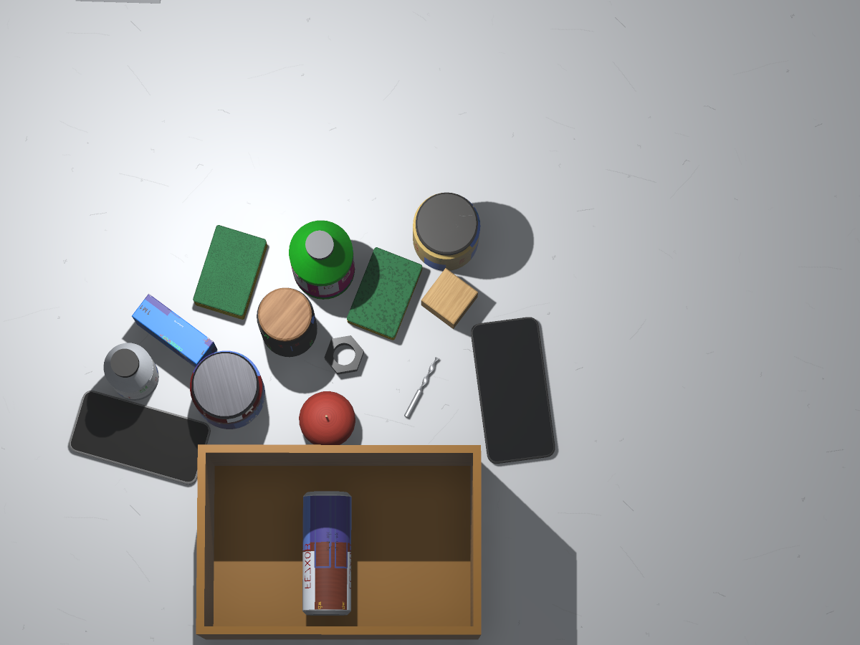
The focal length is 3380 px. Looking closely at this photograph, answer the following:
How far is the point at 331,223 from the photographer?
11.968 ft

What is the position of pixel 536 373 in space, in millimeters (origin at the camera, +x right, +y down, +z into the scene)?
(118, 57, 3751)

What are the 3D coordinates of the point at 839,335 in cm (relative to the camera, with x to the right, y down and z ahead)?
(45.7, 1.4, 376.7)

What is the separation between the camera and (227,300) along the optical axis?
3730 mm

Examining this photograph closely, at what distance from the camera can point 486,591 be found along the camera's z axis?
3.729 meters

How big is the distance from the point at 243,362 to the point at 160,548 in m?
0.240

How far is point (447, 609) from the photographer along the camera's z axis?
3.723 meters

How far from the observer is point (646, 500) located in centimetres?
374.2

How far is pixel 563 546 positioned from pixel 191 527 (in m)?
0.412

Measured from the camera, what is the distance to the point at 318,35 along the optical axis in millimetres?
3806

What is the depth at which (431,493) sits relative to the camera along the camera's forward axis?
147.21 inches

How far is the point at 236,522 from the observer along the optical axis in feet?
12.250

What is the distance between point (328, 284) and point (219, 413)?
182 millimetres

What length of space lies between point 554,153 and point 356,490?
0.439 m
